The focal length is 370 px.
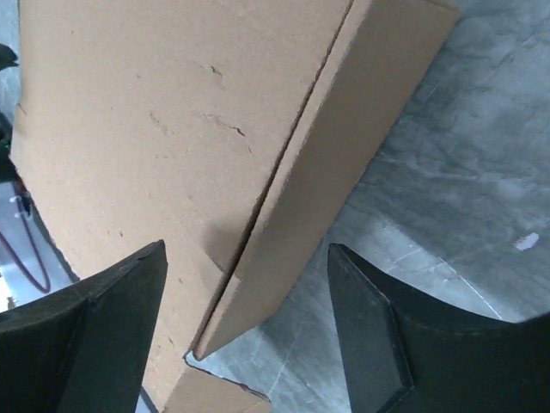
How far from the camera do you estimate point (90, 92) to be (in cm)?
19.8

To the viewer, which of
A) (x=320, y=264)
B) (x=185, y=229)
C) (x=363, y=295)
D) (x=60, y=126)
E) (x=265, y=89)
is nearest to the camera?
(x=363, y=295)

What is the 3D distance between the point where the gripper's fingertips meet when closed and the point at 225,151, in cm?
4.1

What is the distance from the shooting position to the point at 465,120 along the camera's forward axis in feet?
0.455

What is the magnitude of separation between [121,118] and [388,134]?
0.418 feet

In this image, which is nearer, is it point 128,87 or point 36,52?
point 128,87

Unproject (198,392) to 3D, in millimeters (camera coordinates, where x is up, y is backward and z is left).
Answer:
(-108, -215, 45)

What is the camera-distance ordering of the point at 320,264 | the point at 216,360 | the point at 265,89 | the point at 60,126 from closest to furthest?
the point at 265,89 < the point at 320,264 < the point at 60,126 < the point at 216,360

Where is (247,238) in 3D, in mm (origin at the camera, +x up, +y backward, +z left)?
(-12, -142, 11)

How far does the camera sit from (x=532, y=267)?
13.5cm

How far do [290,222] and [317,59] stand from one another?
6.5 cm

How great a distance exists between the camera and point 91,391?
0.081 metres

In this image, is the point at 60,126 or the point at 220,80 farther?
the point at 60,126

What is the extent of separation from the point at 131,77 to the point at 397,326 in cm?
15.6

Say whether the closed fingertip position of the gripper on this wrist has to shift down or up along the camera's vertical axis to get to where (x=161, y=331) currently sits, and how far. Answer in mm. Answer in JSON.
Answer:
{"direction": "down", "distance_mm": 50}

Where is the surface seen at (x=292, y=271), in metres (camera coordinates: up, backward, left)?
(-0.034, -0.194, -0.009)

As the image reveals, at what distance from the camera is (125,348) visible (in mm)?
101

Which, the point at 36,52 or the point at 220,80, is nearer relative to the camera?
the point at 220,80

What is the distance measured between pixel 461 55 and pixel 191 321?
0.158m

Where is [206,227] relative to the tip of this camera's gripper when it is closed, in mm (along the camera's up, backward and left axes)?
(9, -5, 17)

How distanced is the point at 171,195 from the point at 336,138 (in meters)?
0.080

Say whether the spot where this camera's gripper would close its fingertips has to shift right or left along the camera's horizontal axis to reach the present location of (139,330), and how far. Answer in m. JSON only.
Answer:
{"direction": "left", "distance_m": 0.031}

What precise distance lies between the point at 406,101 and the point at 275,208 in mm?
69

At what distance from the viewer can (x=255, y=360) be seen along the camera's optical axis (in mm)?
260

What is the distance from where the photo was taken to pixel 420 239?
0.161 metres

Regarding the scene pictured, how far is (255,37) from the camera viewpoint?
0.116 metres

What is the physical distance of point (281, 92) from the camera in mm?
114
